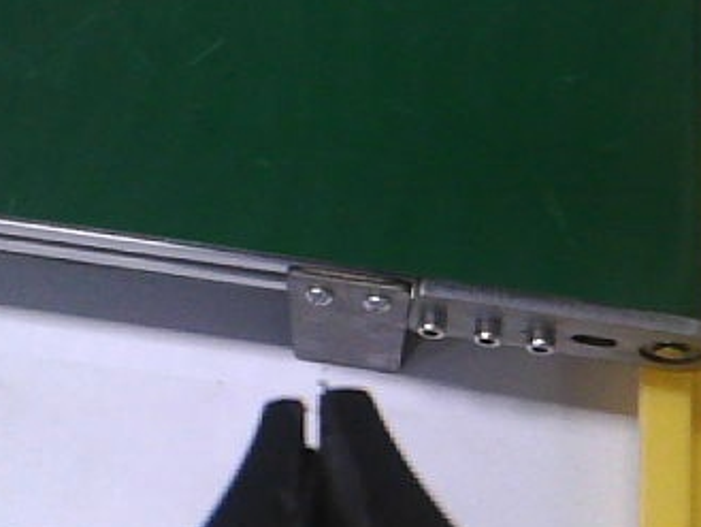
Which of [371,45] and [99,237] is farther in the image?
[371,45]

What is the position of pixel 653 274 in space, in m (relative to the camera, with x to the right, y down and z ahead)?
(0.078, 0.002, 0.276)

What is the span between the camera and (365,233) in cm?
27.8

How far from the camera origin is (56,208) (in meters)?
0.278

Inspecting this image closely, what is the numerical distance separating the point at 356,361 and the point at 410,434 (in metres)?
0.027

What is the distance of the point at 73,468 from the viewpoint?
1.057 feet

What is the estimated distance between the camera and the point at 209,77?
29.5cm

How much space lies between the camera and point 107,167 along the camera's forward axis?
0.283 metres

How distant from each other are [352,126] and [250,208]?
37 millimetres

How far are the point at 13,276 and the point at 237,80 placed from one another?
0.110 meters

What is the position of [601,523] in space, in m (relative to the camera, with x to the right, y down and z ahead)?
(0.074, 0.076, 0.320)

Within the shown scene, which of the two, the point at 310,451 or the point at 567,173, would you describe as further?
the point at 567,173

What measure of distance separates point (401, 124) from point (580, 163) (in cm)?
5.0

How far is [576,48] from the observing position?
30.2 centimetres

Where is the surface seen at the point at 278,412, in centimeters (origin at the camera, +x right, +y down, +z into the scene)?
(-0.7, 1.5, 10.7)

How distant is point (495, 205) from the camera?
28.2 cm

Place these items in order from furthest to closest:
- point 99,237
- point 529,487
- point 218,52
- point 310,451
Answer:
point 529,487 → point 218,52 → point 99,237 → point 310,451

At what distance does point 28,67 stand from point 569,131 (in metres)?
0.154

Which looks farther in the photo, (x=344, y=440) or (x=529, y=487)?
(x=529, y=487)

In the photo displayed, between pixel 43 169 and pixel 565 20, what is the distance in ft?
0.508

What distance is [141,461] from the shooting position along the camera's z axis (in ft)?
1.062

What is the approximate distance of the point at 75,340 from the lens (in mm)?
338

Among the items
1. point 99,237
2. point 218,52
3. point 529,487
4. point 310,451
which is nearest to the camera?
point 310,451
